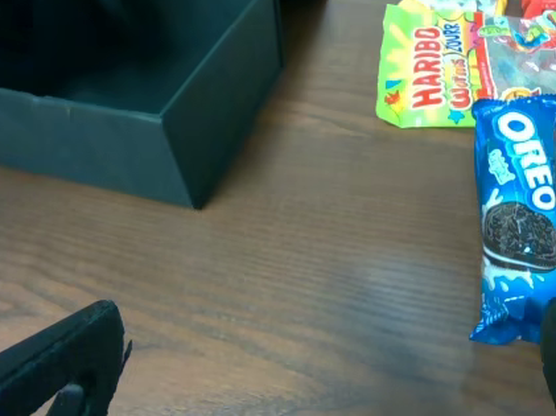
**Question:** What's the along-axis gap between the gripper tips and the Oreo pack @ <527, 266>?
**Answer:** ~92 millimetres.

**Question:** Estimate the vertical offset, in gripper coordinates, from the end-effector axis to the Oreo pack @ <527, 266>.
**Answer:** 50 millimetres down.

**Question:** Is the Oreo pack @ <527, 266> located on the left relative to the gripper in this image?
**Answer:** No.

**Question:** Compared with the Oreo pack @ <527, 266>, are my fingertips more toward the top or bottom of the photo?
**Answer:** Bottom.

